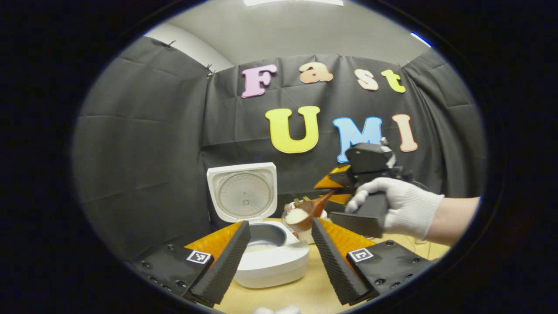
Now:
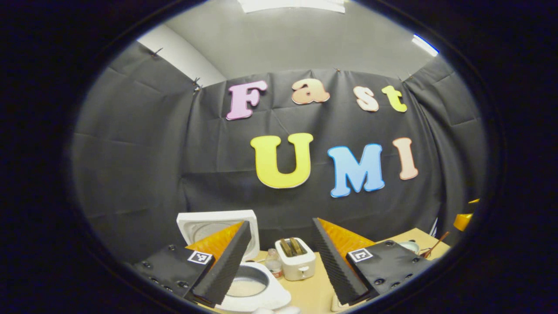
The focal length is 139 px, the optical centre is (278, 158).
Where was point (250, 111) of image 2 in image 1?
[263, 90]
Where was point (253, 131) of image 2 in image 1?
[267, 106]
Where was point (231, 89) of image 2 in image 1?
[244, 72]
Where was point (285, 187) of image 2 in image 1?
[297, 152]
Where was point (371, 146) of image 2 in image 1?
[372, 119]
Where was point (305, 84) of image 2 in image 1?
[311, 67]
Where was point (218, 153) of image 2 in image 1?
[236, 126]
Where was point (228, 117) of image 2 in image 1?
[243, 95]
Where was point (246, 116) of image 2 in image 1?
[259, 93]
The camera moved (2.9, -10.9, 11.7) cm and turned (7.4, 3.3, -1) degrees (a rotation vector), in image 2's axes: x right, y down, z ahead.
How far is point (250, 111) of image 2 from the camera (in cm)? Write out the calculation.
Same point in image 1: (263, 90)
Lens distortion: too large to triangulate
Depth by eye ≈ 85.9 cm
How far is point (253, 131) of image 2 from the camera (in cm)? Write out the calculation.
Same point in image 1: (267, 106)
Lens distortion: too large to triangulate
Depth by eye ≈ 83.1 cm
